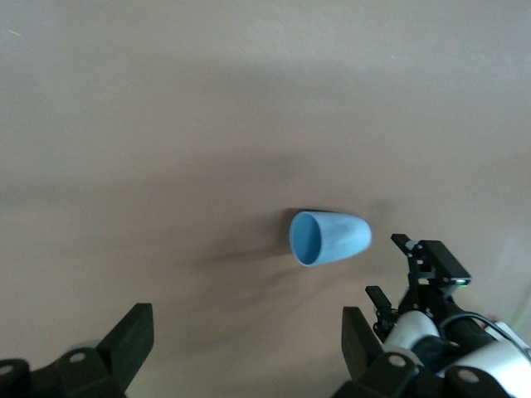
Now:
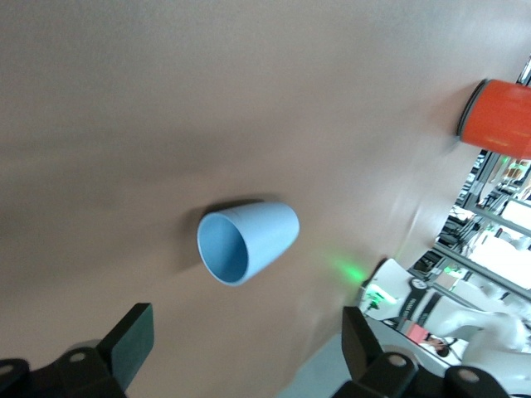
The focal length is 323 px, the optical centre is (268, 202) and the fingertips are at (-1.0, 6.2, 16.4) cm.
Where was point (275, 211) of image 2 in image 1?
[352, 221]
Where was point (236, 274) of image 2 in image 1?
[311, 259]
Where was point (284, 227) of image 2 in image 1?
[356, 234]
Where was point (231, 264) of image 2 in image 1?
[310, 251]
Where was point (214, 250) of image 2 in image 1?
[301, 238]
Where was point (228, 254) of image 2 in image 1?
[310, 244]
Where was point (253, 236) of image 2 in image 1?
[328, 232]
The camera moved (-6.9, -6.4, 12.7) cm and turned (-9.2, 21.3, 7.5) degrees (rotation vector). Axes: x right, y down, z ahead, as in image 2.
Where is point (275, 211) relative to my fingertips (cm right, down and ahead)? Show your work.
Same point in image 1: (352, 221)
Lens distortion: small
Without the rotation = (352, 221) rotated by (9.2, -21.3, -7.5) degrees = (228, 166)
Parallax in x = 228 − 275 = -47 px
Pixels from centre = 228 − 268 = -40 px
Depth = (focal length × move right − pixels from centre × move ahead) / parallax = (323 × (-6.9) − (-40) × 12.7) / (-47) = (-2228.7 − (-508)) / (-47) = -1720.7 / (-47) = 36.6 cm
Right of the camera = (x − centre x) × depth / focal length = (275 − 268) × 36.6 / 323 = 0.8 cm
Down from the camera = (y − centre y) × depth / focal length = (211 − 202) × 36.6 / 323 = 1.0 cm
From the fingertips = (right, down, depth) − fingertips = (0.8, 1.0, 36.6) − (-1.0, 6.2, 16.4) = (1.8, -5.2, 20.2) cm
Between the fingers? no
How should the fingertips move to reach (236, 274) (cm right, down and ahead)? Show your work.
Same point in image 1: (311, 259)
Lens distortion: small
Without the rotation = (311, 259) rotated by (9.2, -21.3, -7.5) degrees = (193, 209)
Parallax in y = 209 − 274 = -65 px
Pixels from centre = 209 − 202 = 7 px
Depth = (focal length × move down − pixels from centre × move ahead) / parallax = (323 × (-6.4) − 7 × 12.7) / (-65) = (-2067.2 − 88.9) / (-65) = -2156.1 / (-65) = 33.2 cm
Right of the camera = (x − centre x) × depth / focal length = (236 − 268) × 33.2 / 323 = -3.3 cm
Down from the camera = (y − centre y) × depth / focal length = (274 − 202) × 33.2 / 323 = 7.4 cm
From the fingertips = (right, down, depth) − fingertips = (-3.3, 7.4, 33.2) − (-1.0, 6.2, 16.4) = (-2.3, 1.2, 16.8) cm
Between the fingers? no
